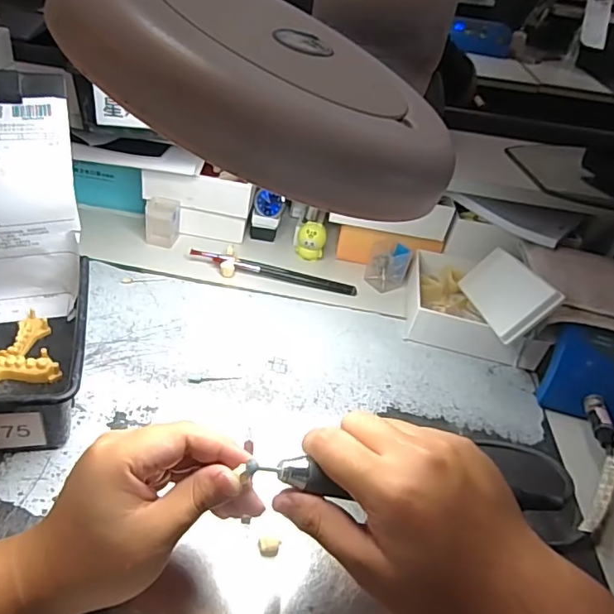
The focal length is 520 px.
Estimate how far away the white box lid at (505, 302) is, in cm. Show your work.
Endpoints: (482, 259), (536, 325)
Real size ≈ 8.3 cm
Apparent size = sqrt((536 - 482)^2 + (325 - 259)^2) = 85 px
Distance = focal length * real size / apparent size = 520 * 8.3 / 85 = 50.8 cm
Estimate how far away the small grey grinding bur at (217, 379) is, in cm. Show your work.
Endpoints: (187, 381), (242, 377)
Real size ≈ 4.9 cm
Apparent size = sqrt((242 - 187)^2 + (381 - 377)^2) = 55 px
Distance = focal length * real size / apparent size = 520 * 4.9 / 55 = 46.3 cm
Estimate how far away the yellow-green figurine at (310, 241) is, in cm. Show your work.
Endpoints: (311, 220), (311, 261)
Real size ≈ 4.8 cm
Apparent size = 261 - 220 = 41 px
Distance = focal length * real size / apparent size = 520 * 4.8 / 41 = 60.9 cm
